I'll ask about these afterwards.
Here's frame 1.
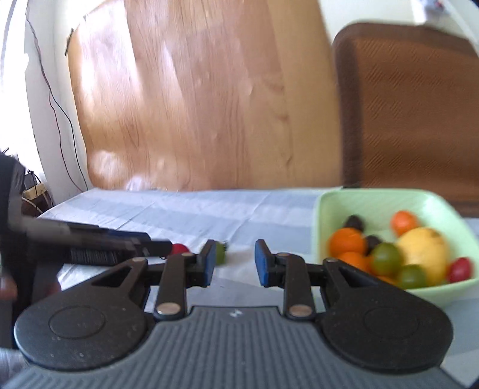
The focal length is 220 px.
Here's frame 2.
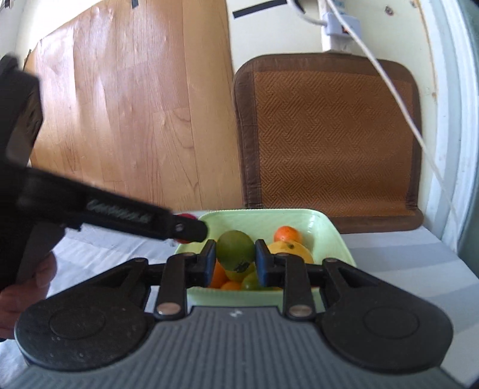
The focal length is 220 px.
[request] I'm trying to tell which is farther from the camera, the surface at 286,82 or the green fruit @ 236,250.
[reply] the surface at 286,82
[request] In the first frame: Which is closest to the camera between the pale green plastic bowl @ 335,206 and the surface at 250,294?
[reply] the surface at 250,294
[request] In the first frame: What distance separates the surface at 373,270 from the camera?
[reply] 145 millimeters
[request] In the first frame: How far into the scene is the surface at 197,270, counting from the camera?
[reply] 91 millimeters
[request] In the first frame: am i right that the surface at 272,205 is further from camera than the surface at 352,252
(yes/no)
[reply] yes
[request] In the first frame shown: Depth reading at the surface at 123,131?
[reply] 546 millimeters
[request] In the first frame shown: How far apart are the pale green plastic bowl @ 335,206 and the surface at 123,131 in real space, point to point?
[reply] 549 millimeters
